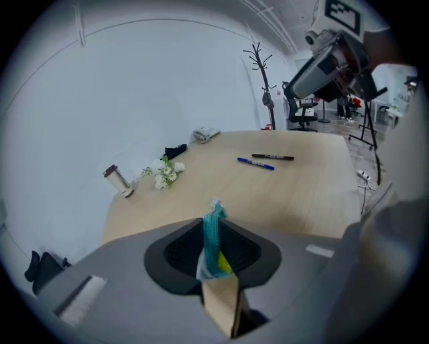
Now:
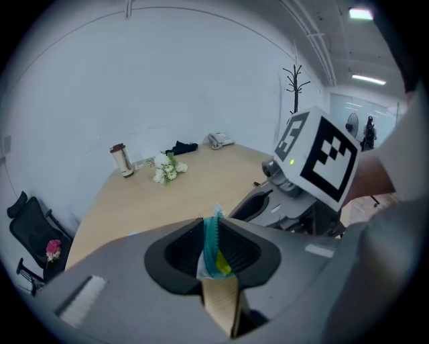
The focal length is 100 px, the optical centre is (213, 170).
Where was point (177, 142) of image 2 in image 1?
[166, 149]
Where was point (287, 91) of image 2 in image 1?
[253, 70]
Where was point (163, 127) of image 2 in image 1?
[148, 138]
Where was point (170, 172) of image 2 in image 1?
[170, 174]
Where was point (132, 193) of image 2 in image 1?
[139, 208]
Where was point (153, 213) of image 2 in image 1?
[167, 216]
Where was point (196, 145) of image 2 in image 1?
[184, 145]
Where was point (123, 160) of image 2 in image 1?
[119, 180]
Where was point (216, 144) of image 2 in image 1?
[204, 138]
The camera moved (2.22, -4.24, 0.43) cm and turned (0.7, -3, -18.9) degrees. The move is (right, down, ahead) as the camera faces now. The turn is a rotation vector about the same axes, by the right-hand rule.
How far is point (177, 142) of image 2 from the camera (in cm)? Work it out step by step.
In image 1: (166, 149)
Lens distortion: small
Corrected for the turn = (166, 149) rotated by (-0.7, 3, 18.9) degrees = (181, 138)
Disparity in x = 181 - 177 = 4 px, too small to triangulate
Estimated depth ~ 77.8 cm
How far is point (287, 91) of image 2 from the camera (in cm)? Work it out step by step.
In image 1: (253, 70)
Lens distortion: too large to triangulate
Estimated depth ~ 115.6 cm
